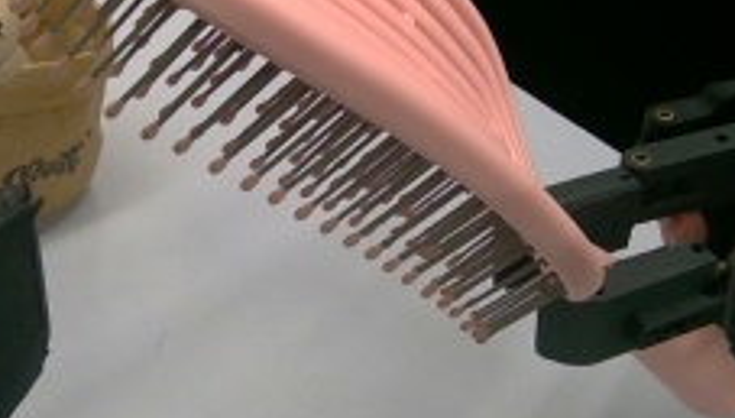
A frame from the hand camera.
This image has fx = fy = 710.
What is the Euclidean distance between the point at (x=581, y=406) and the point at (x=406, y=351) (inches)? Just the number. 3.1
Distance of the point at (x=590, y=341) relative to the point at (x=694, y=102) (inches)? Just the number. 3.5
Compute the depth of the point at (x=82, y=361) in camera coordinates. Use inches. Just the number. 9.4
What distance is there between the point at (x=82, y=361) and the point at (x=688, y=225) (inches)? Just the number. 7.9
Guess how far the point at (x=688, y=225) is from the lens. Use inches. Just the number. 8.4
Which one is closer to the lens, the point at (x=581, y=406) or the point at (x=590, y=341), in this image? point at (x=590, y=341)
Estimate the distance between the camera and the point at (x=105, y=367). Use inches. Just the number. 9.5
Depth reading at the point at (x=694, y=102) (inches)? Just the number. 8.3
